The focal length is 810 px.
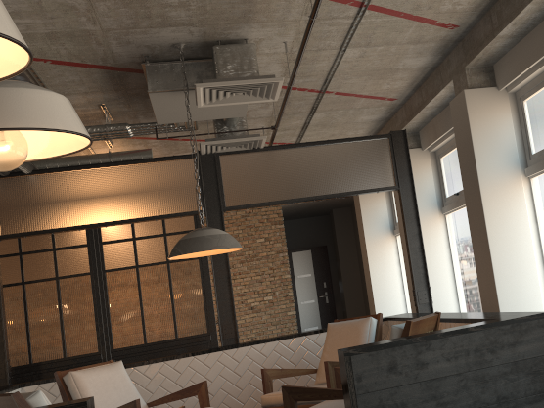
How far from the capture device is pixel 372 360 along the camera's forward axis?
14.1ft

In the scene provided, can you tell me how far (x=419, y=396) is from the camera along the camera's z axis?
4.29 metres

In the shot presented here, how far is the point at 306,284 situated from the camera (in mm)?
15827

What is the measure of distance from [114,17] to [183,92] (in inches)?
46.2

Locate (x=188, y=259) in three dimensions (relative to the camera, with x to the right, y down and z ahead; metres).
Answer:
(-0.85, 0.60, 9.54)

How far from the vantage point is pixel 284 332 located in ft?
43.3

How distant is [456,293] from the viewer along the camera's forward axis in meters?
9.44

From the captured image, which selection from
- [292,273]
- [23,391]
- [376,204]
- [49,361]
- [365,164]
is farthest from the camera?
[292,273]

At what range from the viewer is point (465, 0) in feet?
19.1

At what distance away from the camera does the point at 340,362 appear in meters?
4.47

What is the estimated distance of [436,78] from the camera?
774 cm

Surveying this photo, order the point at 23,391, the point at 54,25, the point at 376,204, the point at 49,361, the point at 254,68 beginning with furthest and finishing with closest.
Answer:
1. the point at 376,204
2. the point at 49,361
3. the point at 23,391
4. the point at 254,68
5. the point at 54,25

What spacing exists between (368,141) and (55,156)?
6.78m

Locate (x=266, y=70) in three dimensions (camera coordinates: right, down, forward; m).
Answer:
(-0.03, -1.14, 7.23)

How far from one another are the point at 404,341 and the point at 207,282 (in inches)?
211

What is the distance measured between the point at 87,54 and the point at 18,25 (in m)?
0.73

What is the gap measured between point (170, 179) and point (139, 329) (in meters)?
1.82

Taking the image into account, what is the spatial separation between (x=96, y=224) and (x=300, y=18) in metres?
3.44

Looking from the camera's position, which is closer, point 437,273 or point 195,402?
point 195,402

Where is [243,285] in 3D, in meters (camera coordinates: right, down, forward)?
(-0.38, 1.25, 13.26)

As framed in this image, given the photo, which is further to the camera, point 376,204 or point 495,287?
point 376,204

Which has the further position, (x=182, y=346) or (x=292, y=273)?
(x=292, y=273)

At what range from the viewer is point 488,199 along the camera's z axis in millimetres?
6697
